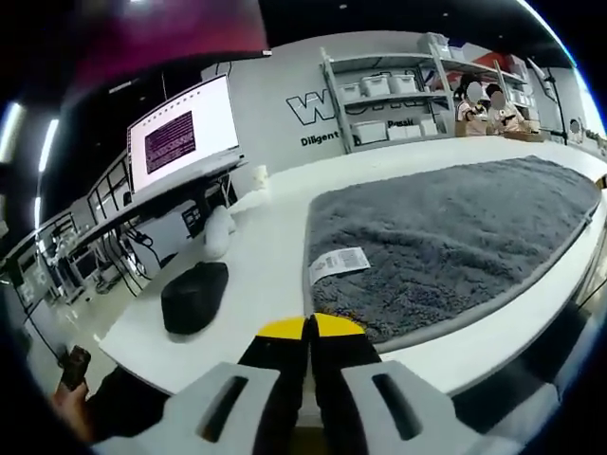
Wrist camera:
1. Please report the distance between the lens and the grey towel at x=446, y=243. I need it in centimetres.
Looks like 14.5 cm.
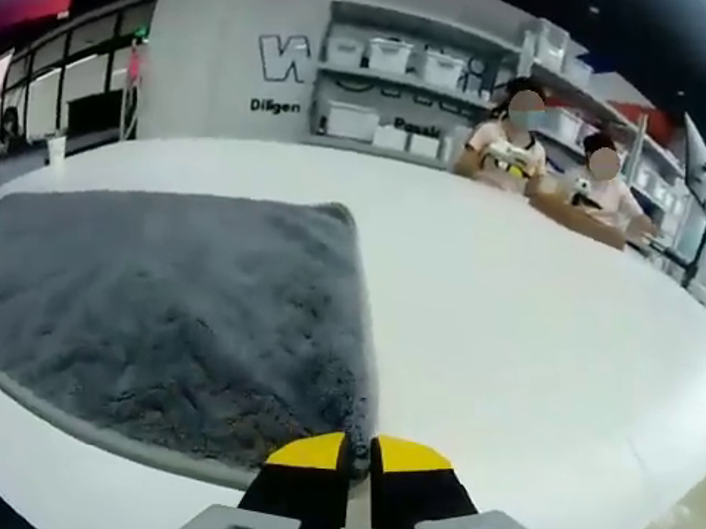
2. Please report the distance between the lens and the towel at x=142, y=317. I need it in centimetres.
Looks like 14.4 cm.
